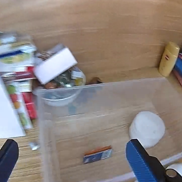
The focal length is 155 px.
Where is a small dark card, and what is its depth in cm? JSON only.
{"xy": [97, 155], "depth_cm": 22.3}
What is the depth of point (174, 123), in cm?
25.7
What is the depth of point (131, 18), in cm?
29.7
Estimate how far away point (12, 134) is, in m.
0.262
